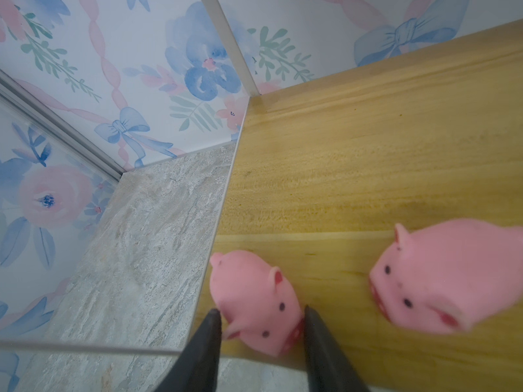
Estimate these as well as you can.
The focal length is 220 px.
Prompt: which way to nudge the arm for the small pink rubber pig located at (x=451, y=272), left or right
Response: Right

